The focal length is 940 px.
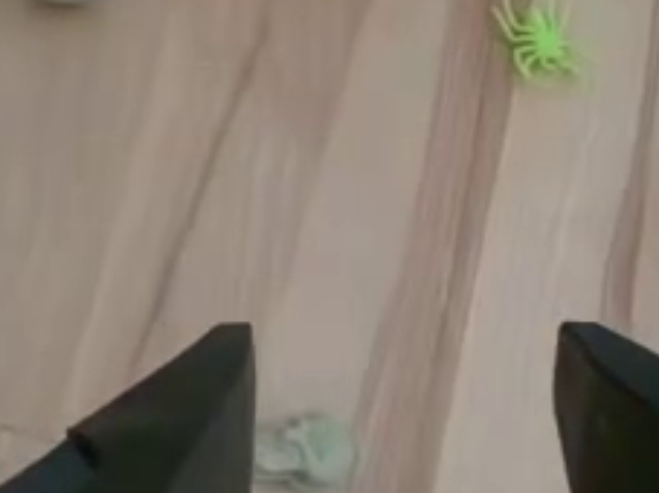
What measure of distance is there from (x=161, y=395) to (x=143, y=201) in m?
0.127

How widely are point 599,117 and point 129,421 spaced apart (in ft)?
0.715

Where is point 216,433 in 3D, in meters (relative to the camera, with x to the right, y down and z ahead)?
(-0.010, 0.016, 0.083)

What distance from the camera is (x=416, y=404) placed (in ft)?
0.725

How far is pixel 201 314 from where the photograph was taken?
0.206m

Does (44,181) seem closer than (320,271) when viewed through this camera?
Yes

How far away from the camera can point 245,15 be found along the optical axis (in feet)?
0.759

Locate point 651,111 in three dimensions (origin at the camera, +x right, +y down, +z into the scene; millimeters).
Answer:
(95, -40, 279)

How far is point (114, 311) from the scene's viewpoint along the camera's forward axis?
19.9cm

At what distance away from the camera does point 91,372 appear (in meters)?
0.193

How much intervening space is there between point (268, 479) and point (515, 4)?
15.1 centimetres

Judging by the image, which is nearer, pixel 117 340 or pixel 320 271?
pixel 117 340

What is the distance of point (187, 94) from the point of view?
8.63 inches

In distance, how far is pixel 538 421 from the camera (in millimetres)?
233

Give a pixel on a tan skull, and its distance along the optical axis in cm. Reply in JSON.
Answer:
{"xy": [303, 448], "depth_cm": 20.7}

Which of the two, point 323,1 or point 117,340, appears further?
point 323,1

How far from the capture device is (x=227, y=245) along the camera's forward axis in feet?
0.699

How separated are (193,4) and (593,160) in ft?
0.388
